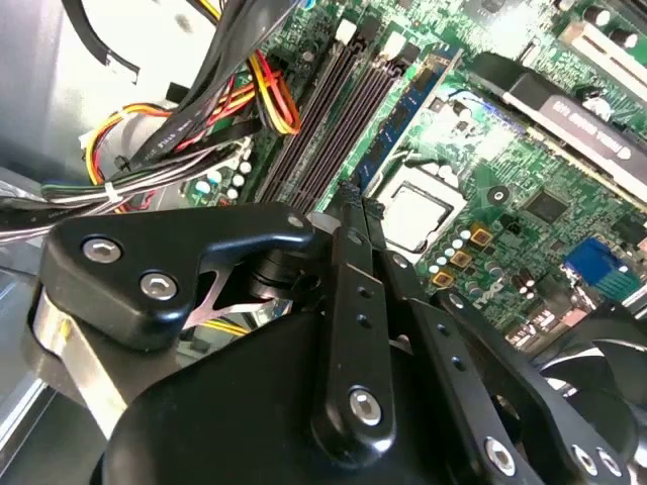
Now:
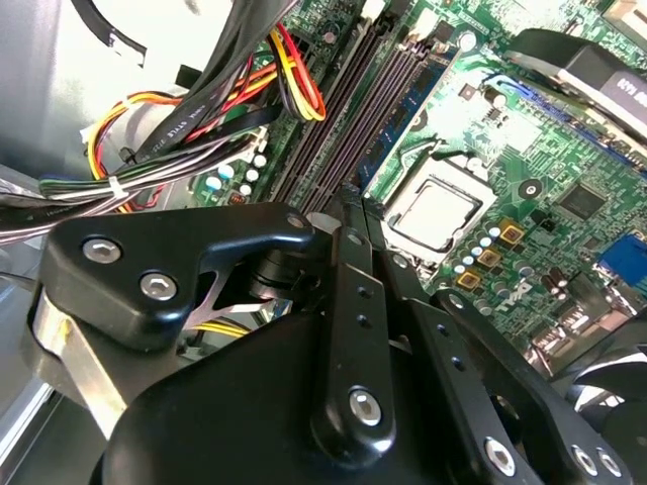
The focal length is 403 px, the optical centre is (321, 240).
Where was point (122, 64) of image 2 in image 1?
[117, 80]
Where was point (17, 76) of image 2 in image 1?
[21, 86]
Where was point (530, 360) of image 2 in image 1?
hidden
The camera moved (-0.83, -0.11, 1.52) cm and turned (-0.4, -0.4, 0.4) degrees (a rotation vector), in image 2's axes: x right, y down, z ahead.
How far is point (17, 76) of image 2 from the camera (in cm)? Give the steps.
Match in image 1: (21, 86)
Lens distortion: small
With the camera's turn undone = (21, 86) rotated by (0.4, 0.4, -0.4) degrees = (23, 86)
Parallax in y = 86 − 76 = 10 px
Pixels from centre = 86 − 240 = -154 px
Depth = (focal length × move down − pixels from centre × move ahead) ÷ parallax = (403 × (-0.11) − (-154) × 1.52) ÷ 10 = (-44.33 − (-234.08)) ÷ 10 = 189.75 ÷ 10 = 19.0 cm
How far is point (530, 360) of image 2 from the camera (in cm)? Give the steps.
Match in image 1: hidden, so can't triangulate
Depth ≈ 26.7 cm
